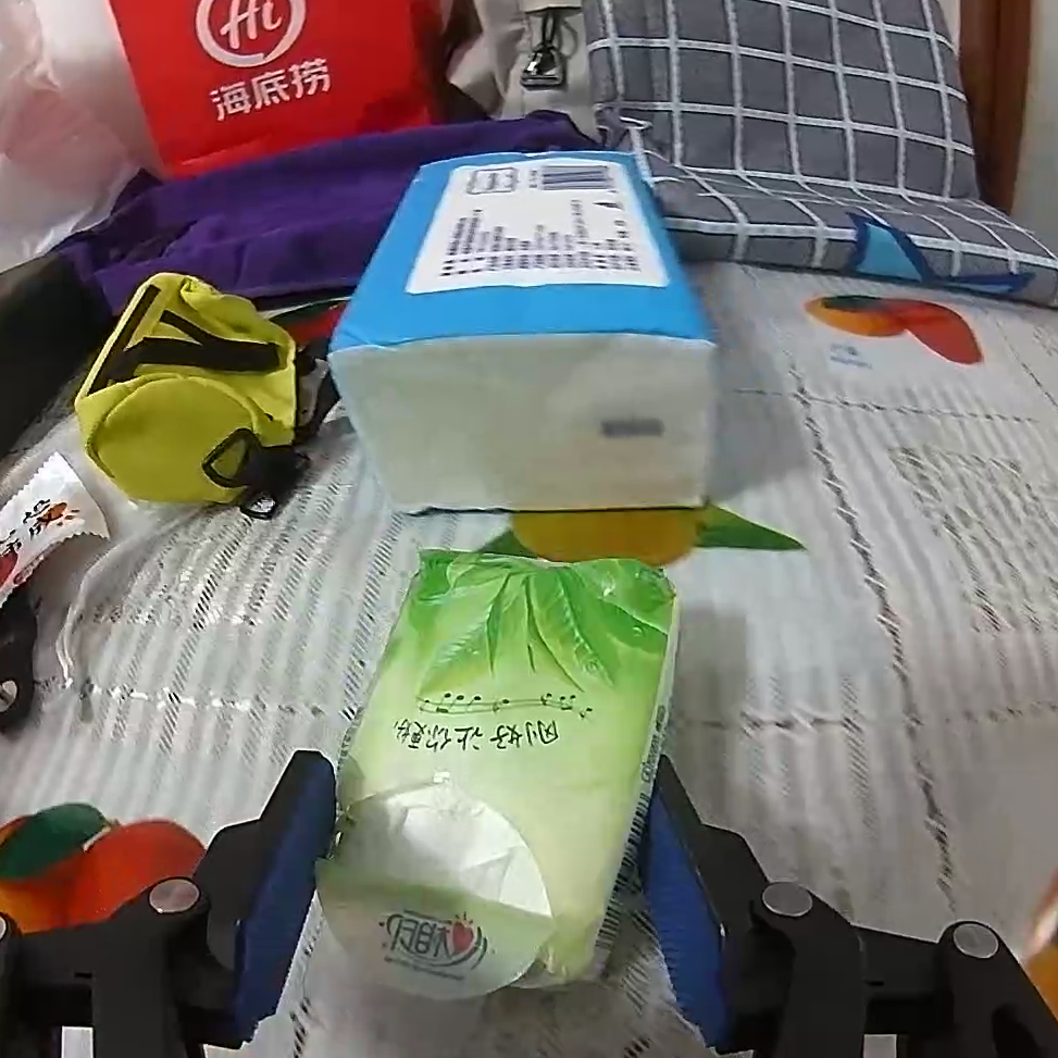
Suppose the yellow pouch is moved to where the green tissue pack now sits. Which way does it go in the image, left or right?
right
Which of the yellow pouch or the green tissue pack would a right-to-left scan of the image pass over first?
the green tissue pack
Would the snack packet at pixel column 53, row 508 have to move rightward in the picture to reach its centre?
yes
